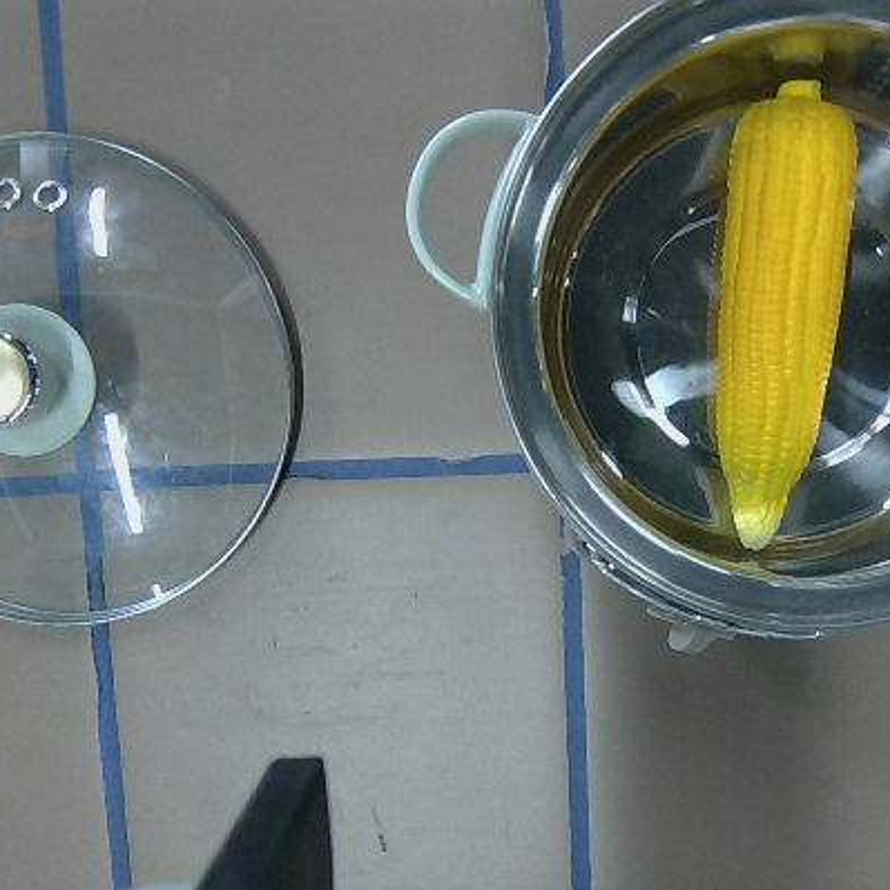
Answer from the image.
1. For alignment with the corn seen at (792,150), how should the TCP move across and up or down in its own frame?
7.0 cm to the right, then 13.2 cm up
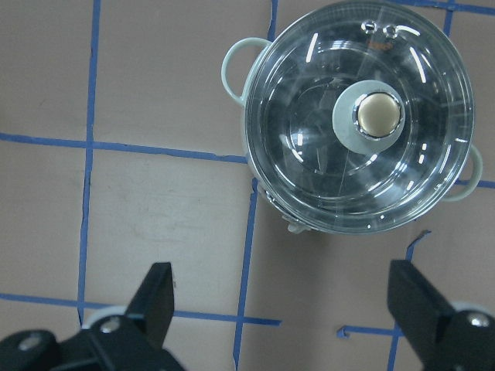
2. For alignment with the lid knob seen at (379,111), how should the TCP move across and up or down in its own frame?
9.4 cm to the right, then 6.8 cm up
